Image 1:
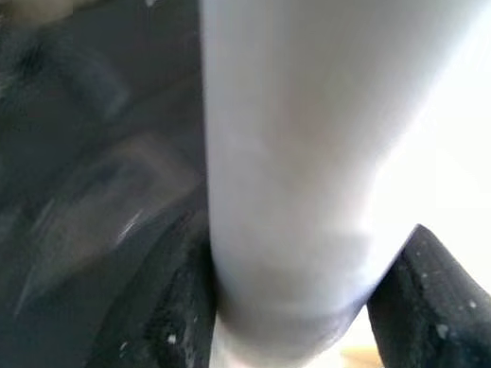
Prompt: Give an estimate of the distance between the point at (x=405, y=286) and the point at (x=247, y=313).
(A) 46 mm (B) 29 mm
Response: (B)

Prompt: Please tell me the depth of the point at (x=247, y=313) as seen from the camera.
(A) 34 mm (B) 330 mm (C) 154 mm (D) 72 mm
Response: (D)

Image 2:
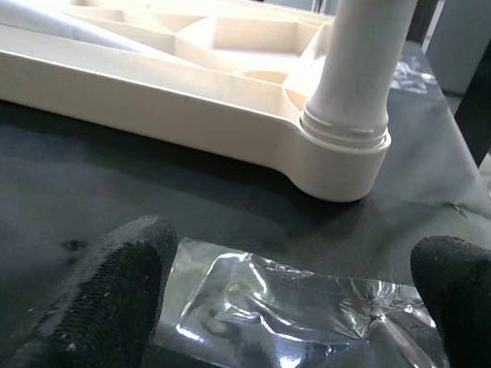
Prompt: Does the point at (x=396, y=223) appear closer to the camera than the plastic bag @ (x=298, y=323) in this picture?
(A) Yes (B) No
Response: (B)

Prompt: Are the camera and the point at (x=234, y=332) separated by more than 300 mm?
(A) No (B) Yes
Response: (A)

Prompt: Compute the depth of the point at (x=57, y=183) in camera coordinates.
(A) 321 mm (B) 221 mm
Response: (B)

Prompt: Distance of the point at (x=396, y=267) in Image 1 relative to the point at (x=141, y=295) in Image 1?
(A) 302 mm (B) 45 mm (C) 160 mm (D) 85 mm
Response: (B)

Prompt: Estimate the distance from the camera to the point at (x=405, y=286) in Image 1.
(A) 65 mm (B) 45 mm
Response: (A)

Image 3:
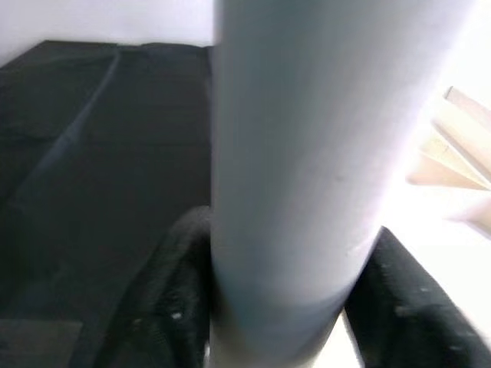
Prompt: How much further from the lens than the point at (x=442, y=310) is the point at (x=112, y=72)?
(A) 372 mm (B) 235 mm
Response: (A)

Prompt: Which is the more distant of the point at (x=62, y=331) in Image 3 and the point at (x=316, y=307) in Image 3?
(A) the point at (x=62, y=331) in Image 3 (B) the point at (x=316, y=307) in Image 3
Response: (A)

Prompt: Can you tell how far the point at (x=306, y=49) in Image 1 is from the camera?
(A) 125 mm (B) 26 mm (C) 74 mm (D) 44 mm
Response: (D)

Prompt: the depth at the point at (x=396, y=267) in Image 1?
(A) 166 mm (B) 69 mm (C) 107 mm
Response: (B)

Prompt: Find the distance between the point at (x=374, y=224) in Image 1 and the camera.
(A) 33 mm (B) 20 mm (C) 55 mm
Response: (C)

